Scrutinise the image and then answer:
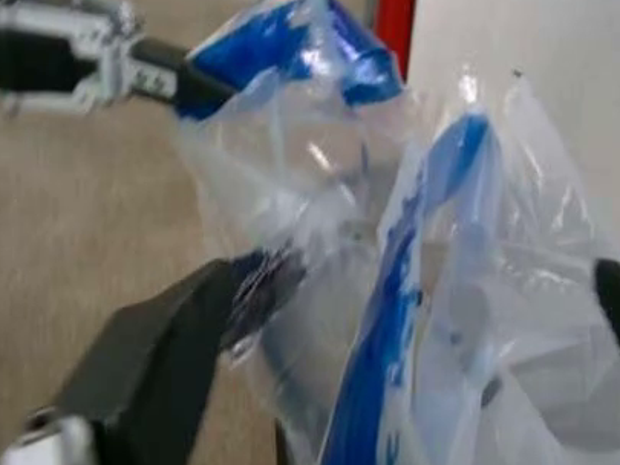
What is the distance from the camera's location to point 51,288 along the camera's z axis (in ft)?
2.288

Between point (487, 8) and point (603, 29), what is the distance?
23.3 cm

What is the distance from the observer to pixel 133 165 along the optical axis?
3.149ft

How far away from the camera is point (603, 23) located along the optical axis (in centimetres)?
50.2

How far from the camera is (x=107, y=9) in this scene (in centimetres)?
28.8

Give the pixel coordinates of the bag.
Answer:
(460,364)

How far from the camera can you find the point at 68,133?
1044mm

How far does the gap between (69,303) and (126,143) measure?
15.87 inches

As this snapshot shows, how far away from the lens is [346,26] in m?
0.302

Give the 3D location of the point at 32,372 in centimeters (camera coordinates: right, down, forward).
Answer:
(-31.3, 12.0, 58.8)

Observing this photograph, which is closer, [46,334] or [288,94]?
[288,94]

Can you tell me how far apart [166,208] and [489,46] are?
1.793 ft

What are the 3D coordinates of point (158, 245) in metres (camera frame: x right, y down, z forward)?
(-0.227, 0.016, 0.779)

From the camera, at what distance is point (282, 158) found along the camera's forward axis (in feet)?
0.890

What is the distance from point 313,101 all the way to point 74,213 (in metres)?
0.664

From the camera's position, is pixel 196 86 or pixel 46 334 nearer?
pixel 196 86

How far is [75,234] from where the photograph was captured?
2.581 ft
